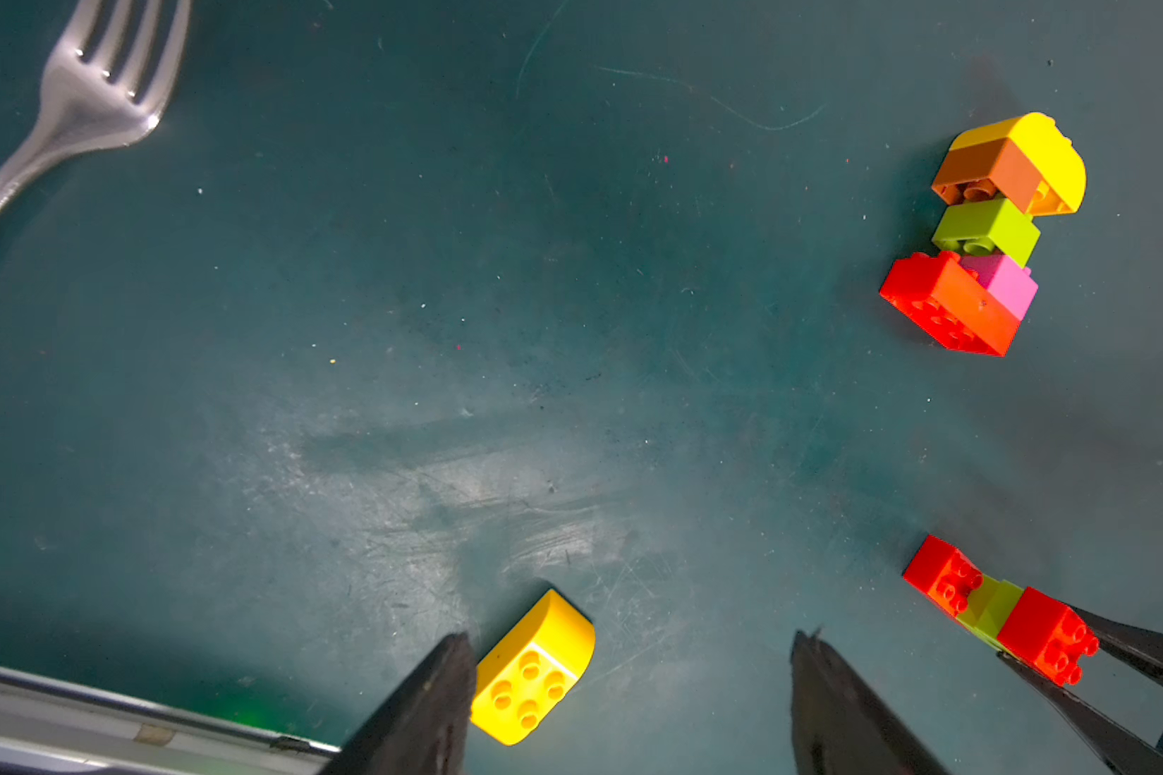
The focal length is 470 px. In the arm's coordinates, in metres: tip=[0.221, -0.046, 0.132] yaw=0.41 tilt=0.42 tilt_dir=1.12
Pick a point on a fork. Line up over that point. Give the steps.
Fork: pixel (92, 97)
Going straight down, the gripper lands at: (547, 464)
Error right in the image ≈ -0.133 m
Error up in the image ≈ 0.123 m
Image right, in the arm's axes = (cos(yaw), sin(yaw)) = (cos(0.41), sin(0.41)) = (0.917, 0.399)
Image up, in the arm's axes = (-sin(yaw), cos(yaw)) = (-0.399, 0.917)
Move = error right × image right + error up × image up = -0.133 × (0.917, 0.399) + 0.123 × (-0.399, 0.917) = (-0.171, 0.060) m
Target = tip + move = (0.221, -0.046) + (-0.171, 0.060) = (0.050, 0.014) m
Length of the move = √((-0.171)² + 0.060²) = 0.181 m
Lined up to begin with (within 0.02 m)? 0.181 ≥ 0.02, so no
